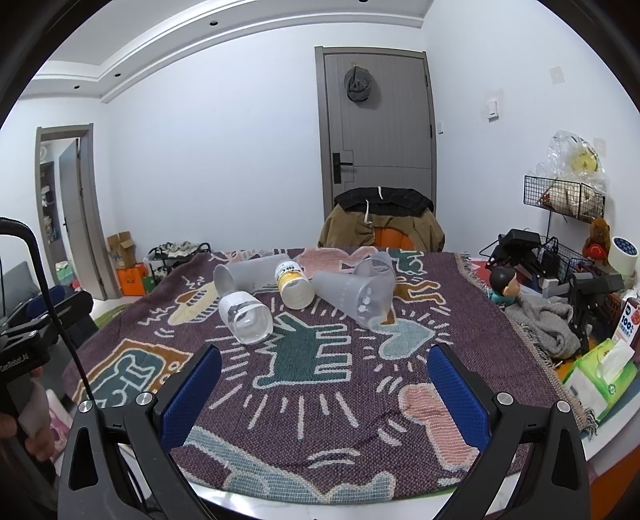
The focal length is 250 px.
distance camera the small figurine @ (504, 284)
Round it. approximately 0.37 m
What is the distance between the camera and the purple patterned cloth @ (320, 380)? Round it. approximately 0.30 m
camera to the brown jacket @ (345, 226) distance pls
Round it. approximately 1.18 m
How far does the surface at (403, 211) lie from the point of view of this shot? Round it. approximately 1.12 m
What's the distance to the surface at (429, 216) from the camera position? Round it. approximately 1.06 m
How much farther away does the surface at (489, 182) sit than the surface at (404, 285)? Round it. approximately 0.43 m
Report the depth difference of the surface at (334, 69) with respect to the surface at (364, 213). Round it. approximately 0.20 m
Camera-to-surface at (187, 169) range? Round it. approximately 1.76 m
